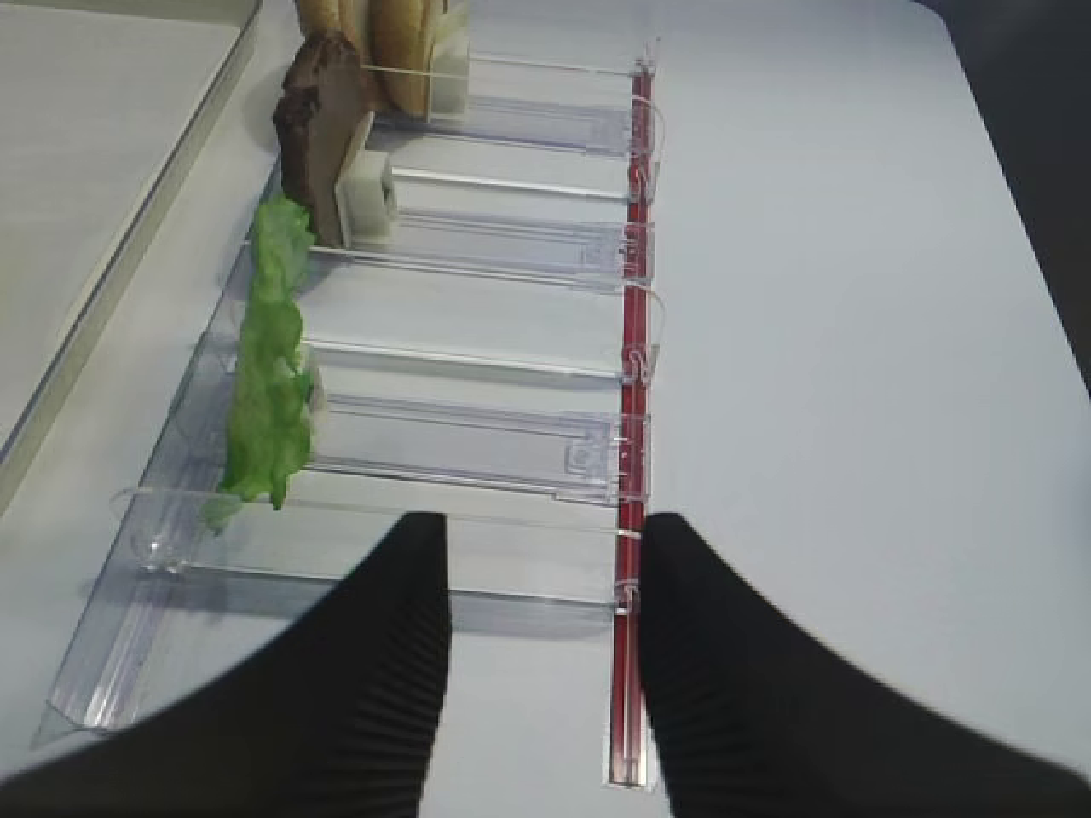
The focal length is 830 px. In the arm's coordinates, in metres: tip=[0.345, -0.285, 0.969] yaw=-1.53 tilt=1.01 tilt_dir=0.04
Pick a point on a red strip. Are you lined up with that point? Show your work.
Red strip: at (626, 699)
Spot straight below the gripper: (538, 788)
Offset right in the picture: about 0.029 m
Offset up in the picture: about 0.027 m
Picture right, in the arm's axes = (cos(yaw), sin(yaw)) = (cos(-1.53), sin(-1.53)) = (0.041, -0.999)
Picture up, in the arm's axes = (-sin(yaw), cos(yaw)) = (0.999, 0.041)
Move = offset right * picture right + offset up * picture up = 0.029 * (0.041, -0.999) + 0.027 * (0.999, 0.041) = (0.028, -0.028) m
New position = tip + move = (0.345, -0.285) + (0.028, -0.028) = (0.373, -0.313) m
Length of the move = sqrt(0.028^2 + (-0.028)^2) = 0.040 m
Lined up (within 0.02 m)? 0.040 >= 0.02, so no
